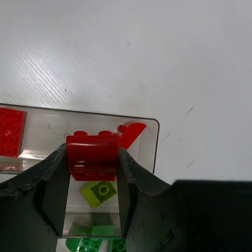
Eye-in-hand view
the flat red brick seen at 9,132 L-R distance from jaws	11.6 centimetres left
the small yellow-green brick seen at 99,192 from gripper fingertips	16.4 centimetres
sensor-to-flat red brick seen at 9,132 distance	27.1 centimetres
